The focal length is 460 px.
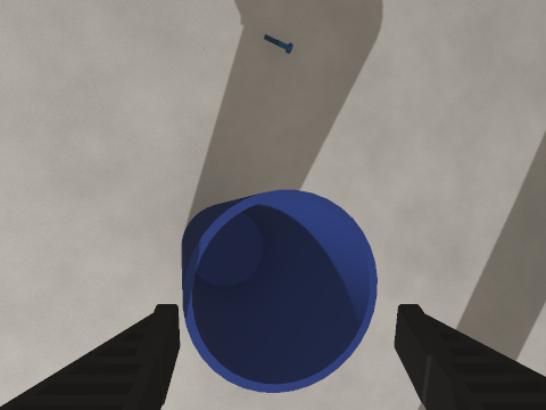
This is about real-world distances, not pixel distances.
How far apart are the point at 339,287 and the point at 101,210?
128 mm

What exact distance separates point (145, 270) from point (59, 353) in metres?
0.058

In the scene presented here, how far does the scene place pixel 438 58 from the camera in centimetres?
28.5

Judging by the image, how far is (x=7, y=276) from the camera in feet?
0.724

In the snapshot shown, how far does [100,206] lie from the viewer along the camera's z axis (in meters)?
0.231

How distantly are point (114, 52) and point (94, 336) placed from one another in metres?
0.145

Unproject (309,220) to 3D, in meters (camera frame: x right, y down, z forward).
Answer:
(0.015, 0.006, 0.182)

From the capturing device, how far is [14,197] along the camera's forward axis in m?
0.220

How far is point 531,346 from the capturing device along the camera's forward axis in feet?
1.049

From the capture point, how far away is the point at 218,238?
0.808ft

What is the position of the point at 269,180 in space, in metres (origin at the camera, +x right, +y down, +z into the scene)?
(-0.002, -0.014, 0.257)

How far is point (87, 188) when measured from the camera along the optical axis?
22.9 centimetres

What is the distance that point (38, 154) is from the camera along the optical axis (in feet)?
0.727

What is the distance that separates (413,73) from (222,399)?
222 millimetres

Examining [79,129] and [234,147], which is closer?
[79,129]
